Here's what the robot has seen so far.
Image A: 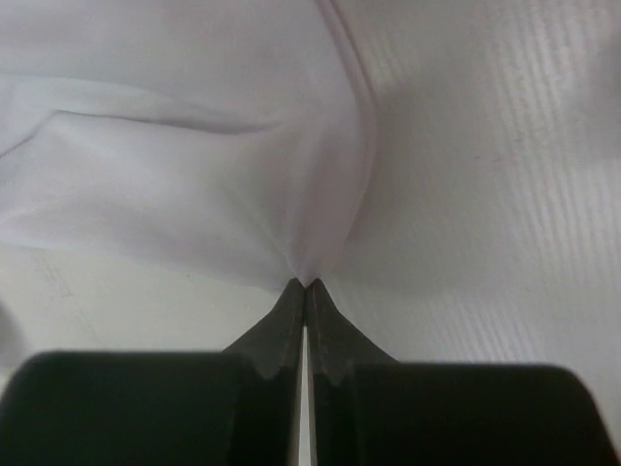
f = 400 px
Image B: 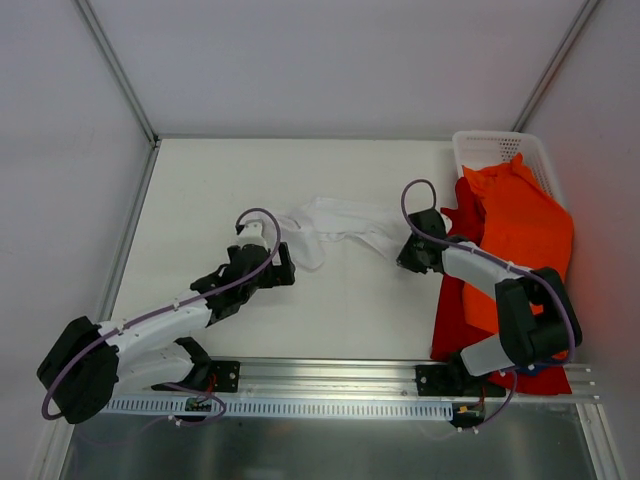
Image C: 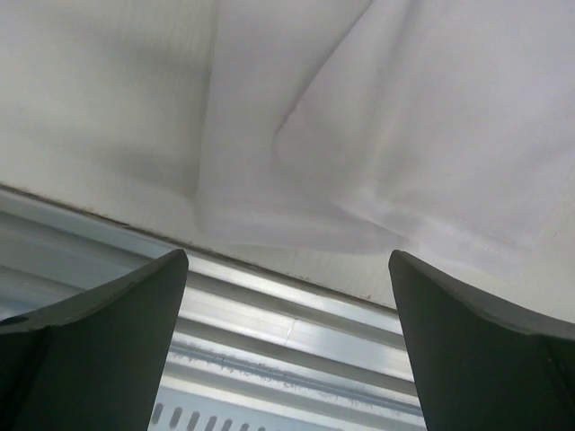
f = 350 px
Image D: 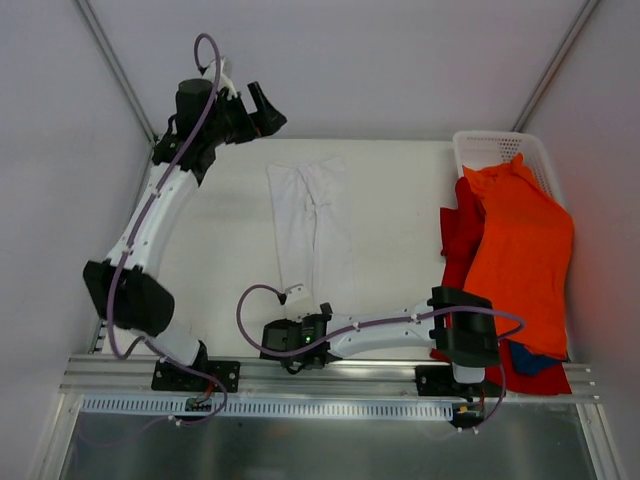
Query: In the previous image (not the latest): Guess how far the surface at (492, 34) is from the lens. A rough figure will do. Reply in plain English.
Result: Measured from the camera, the surface at (492, 34) is 16 centimetres away.
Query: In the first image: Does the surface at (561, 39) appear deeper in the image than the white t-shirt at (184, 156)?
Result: nope
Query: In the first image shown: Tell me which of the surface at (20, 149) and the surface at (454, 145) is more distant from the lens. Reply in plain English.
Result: Between the surface at (20, 149) and the surface at (454, 145), the object deeper in the scene is the surface at (20, 149).
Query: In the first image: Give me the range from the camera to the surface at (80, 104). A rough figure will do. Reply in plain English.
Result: Judging by eye, the surface at (80, 104) is 15 centimetres from the camera.
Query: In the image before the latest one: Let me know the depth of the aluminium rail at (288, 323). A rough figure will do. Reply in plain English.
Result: The distance from the camera to the aluminium rail at (288, 323) is 20 centimetres.
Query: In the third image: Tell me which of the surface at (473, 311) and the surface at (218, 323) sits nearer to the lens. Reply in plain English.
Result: In the comparison between the surface at (473, 311) and the surface at (218, 323), the closer to the camera is the surface at (473, 311).
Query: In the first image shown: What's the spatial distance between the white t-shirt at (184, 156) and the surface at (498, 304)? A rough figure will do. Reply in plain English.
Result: The estimated distance from the surface at (498, 304) to the white t-shirt at (184, 156) is 13 centimetres.
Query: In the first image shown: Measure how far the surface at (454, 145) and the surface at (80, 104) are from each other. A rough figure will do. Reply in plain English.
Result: The straight-line distance between the surface at (454, 145) and the surface at (80, 104) is 14 centimetres.
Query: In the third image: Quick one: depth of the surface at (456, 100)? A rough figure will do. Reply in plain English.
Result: Judging by eye, the surface at (456, 100) is 17 centimetres from the camera.
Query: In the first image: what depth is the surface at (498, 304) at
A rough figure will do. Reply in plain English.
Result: The estimated depth of the surface at (498, 304) from the camera is 15 centimetres.
